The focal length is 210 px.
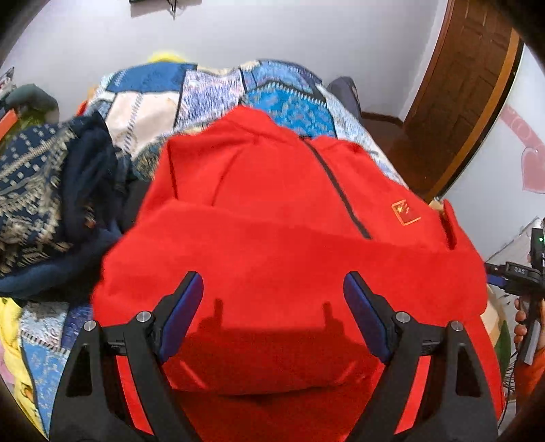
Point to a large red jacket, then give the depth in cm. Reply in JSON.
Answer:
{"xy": [273, 218], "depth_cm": 21.1}

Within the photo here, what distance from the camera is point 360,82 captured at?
4.416ft

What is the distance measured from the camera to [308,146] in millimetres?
303

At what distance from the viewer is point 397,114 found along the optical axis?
1.725 meters

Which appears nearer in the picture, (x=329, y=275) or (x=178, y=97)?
(x=329, y=275)

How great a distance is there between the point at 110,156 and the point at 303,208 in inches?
9.76

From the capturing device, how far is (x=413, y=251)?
226mm

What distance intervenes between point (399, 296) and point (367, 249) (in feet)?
0.213

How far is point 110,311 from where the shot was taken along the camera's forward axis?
115 millimetres

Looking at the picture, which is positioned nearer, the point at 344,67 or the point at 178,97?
the point at 178,97

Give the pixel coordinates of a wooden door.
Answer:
(453, 102)

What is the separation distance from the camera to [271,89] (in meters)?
0.395

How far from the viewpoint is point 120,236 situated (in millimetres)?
168

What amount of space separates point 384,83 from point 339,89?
25.10 inches

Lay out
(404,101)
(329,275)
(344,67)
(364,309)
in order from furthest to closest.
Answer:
(404,101), (344,67), (329,275), (364,309)

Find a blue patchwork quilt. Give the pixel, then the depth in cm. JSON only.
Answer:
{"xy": [211, 92], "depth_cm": 43.7}

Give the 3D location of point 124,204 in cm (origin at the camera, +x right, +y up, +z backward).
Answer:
(-17.9, 1.9, -20.3)

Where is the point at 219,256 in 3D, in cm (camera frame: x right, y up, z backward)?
(-4.6, -3.2, -17.1)

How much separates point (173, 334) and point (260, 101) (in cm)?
43.3

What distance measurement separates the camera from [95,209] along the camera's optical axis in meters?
0.144
